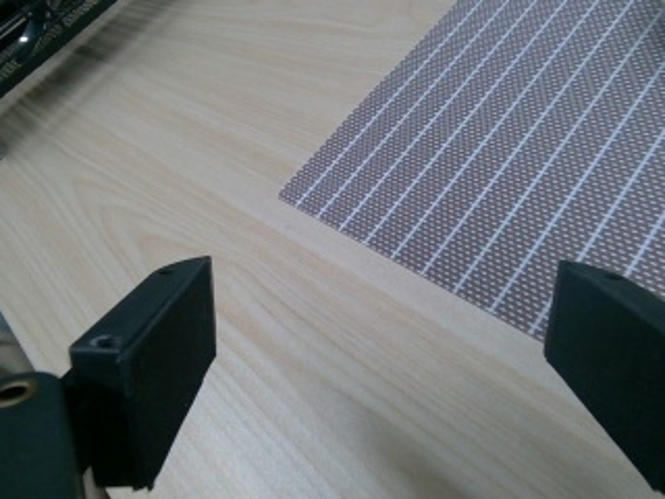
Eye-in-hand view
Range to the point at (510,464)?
Around 113 millimeters.
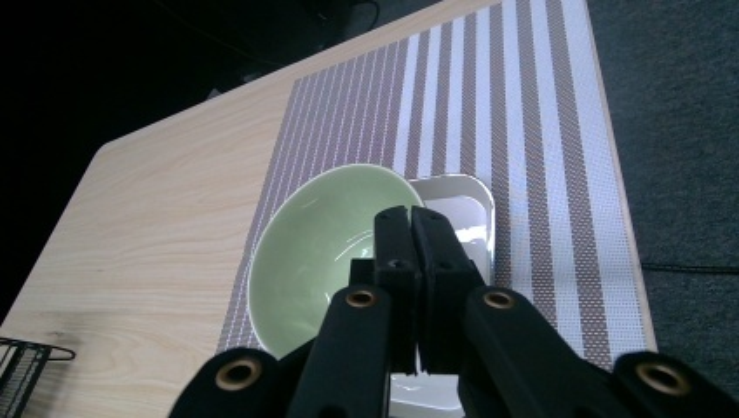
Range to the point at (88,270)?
Around 509 millimeters.
